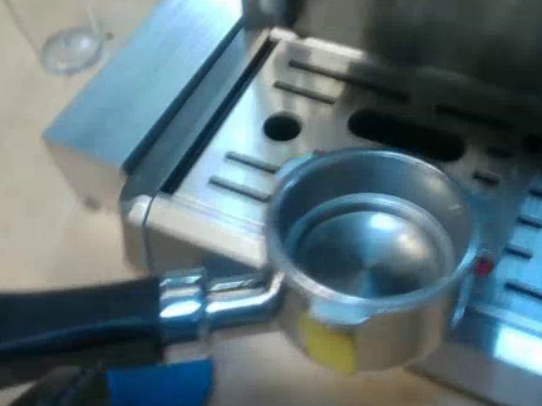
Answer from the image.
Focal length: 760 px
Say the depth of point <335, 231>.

~22.7 cm.

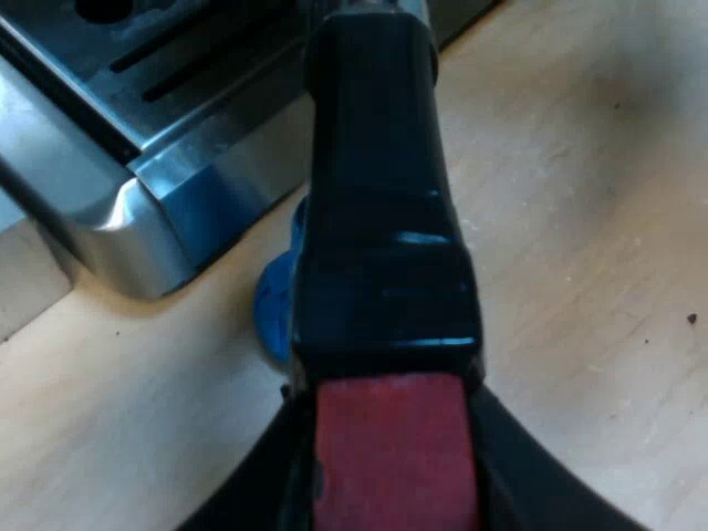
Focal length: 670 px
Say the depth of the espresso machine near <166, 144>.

~20.8 cm.

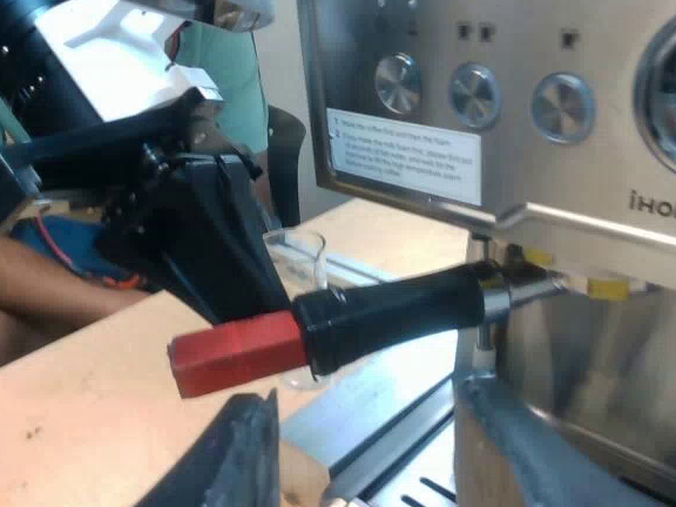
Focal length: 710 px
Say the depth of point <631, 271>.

~21.5 cm.

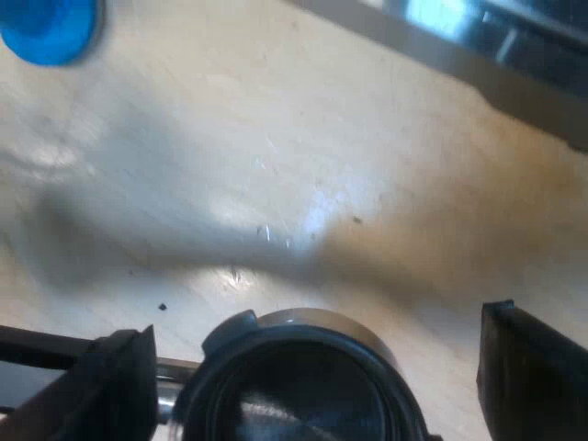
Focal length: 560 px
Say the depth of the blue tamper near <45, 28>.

~24.5 cm.

